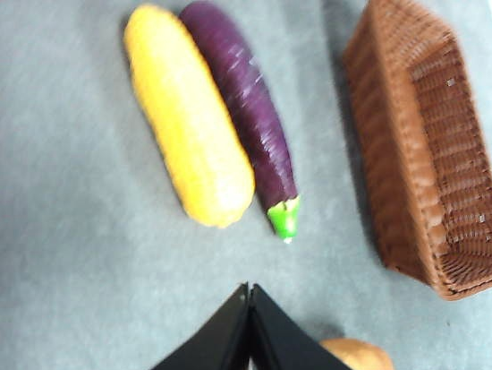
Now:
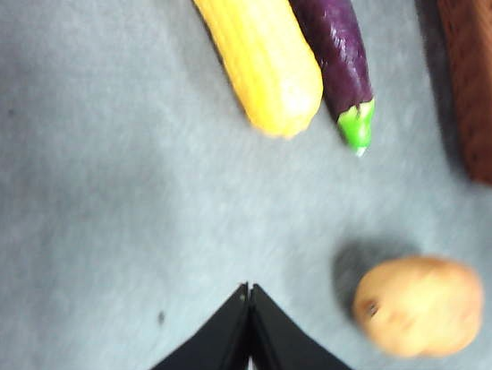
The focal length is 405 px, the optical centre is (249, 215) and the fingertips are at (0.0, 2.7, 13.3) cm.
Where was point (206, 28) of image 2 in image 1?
[151, 129]
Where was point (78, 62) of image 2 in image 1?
[24, 154]
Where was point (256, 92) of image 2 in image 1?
[193, 188]
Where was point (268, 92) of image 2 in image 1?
[204, 190]
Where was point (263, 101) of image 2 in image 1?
[199, 197]
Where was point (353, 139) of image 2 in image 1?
[281, 228]
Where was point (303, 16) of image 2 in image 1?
[239, 124]
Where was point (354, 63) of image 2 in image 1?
[282, 165]
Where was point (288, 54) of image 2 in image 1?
[223, 157]
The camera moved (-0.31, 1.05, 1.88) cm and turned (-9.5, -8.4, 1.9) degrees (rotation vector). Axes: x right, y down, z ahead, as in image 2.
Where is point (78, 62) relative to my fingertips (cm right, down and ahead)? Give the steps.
Match in image 1: (24, 154)
Lens distortion: small
Without the rotation = (24, 154) rotated by (9.5, 8.4, -1.9) degrees = (87, 96)
Parallax in y = 96 − 62 = 34 px
Pixels from centre = 96 − 215 = -119 px
Depth = (focal length × move down − pixels from centre × move ahead) ÷ parallax = (405 × 1.05 − (-119) × 1.88) ÷ 34 = (425.25 − (-223.72)) ÷ 34 = 648.97 ÷ 34 = 19.1 cm
Right of the camera = (x − centre x) × depth ÷ focal length = (78 − 249) × 19.1 ÷ 405 = -8.1 cm
Down from the camera = (y − centre y) × depth ÷ focal length = (62 − 215) × 19.1 ÷ 405 = -7.2 cm
From the fingertips = (right, down, depth) − fingertips = (-8.1, -7.2, 19.1) − (0.0, 2.7, 13.3) = (-8.1, -9.9, 5.8) cm
Between the fingers? no
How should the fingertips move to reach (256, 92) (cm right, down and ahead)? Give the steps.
Match in image 1: (193, 188)
Lens distortion: small
Without the rotation = (193, 188) rotated by (9.5, 8.4, -1.9) degrees = (250, 121)
Parallax in y = 121 − 92 = 29 px
Pixels from centre = 121 − 215 = -94 px
Depth = (focal length × move down − pixels from centre × move ahead) ÷ parallax = (405 × 1.05 − (-94) × 1.88) ÷ 29 = (425.25 − (-176.72)) ÷ 29 = 601.97 ÷ 29 = 20.8 cm
Right of the camera = (x − centre x) × depth ÷ focal length = (256 − 249) × 20.8 ÷ 405 = 0.4 cm
Down from the camera = (y − centre y) × depth ÷ focal length = (92 − 215) × 20.8 ÷ 405 = -6.3 cm
From the fingertips = (right, down, depth) − fingertips = (0.4, -6.3, 20.8) − (0.0, 2.7, 13.3) = (0.4, -9.0, 7.5) cm
Between the fingers? no
